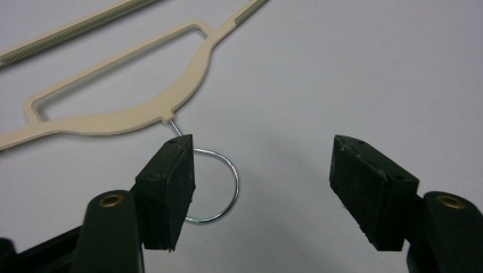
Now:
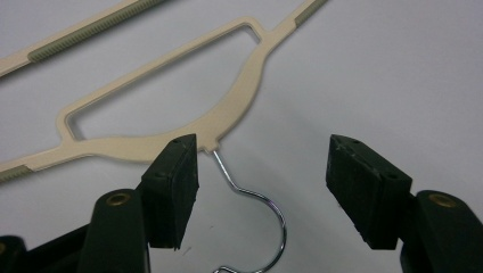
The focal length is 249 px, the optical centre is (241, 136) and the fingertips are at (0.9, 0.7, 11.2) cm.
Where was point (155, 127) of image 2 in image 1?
[117, 107]
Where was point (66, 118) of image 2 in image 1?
[33, 104]
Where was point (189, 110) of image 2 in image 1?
[147, 92]
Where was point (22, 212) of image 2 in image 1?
out of view
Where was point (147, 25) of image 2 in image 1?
[110, 32]
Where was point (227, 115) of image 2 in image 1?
[180, 92]
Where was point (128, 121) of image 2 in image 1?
[92, 103]
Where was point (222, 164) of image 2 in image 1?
[179, 131]
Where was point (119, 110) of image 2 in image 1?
[83, 96]
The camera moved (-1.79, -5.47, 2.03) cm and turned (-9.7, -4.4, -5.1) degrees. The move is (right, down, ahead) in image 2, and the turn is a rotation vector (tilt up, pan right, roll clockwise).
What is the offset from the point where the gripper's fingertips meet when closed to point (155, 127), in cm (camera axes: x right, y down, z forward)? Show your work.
In image 1: (117, 107)
Lens distortion: small
Without the rotation = (117, 107) rotated by (9.7, 4.4, 5.1) degrees = (141, 55)
Shift in y = 55 - 127 = -72 px
Pixels from centre = 55 - 136 = -81 px
Depth = (focal length * move down - pixels from centre * move ahead) / shift = (249 * (-5.47) - (-81) * 2.03) / (-72) = (-1362.03 - (-164.43)) / (-72) = -1197.6 / (-72) = 16.6 cm
Right of the camera = (x - centre x) * depth / focal length = (155 - 241) * 16.6 / 249 = -5.7 cm
Down from the camera = (y - centre y) * depth / focal length = (127 - 136) * 16.6 / 249 = -0.6 cm
From the fingertips = (right, down, depth) - fingertips = (-5.7, -0.6, 16.6) - (0.9, 0.7, 11.2) = (-6.6, -1.3, 5.4) cm
Would closing now pinch that exact spot? no
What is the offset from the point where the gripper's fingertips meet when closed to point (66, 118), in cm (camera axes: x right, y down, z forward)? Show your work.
In image 1: (33, 104)
Lens distortion: small
Without the rotation = (33, 104) rotated by (9.7, 4.4, 5.1) degrees = (61, 45)
Shift in y = 45 - 118 = -73 px
Pixels from centre = 45 - 136 = -91 px
Depth = (focal length * move down - pixels from centre * move ahead) / shift = (249 * (-5.47) - (-91) * 2.03) / (-73) = (-1362.03 - (-184.73)) / (-73) = -1177.3 / (-73) = 16.1 cm
Right of the camera = (x - centre x) * depth / focal length = (66 - 241) * 16.1 / 249 = -11.3 cm
Down from the camera = (y - centre y) * depth / focal length = (118 - 136) * 16.1 / 249 = -1.2 cm
From the fingertips = (right, down, depth) - fingertips = (-11.3, -1.2, 16.1) - (0.9, 0.7, 11.2) = (-12.2, -1.9, 4.9) cm
Would closing now pinch that exact spot? no
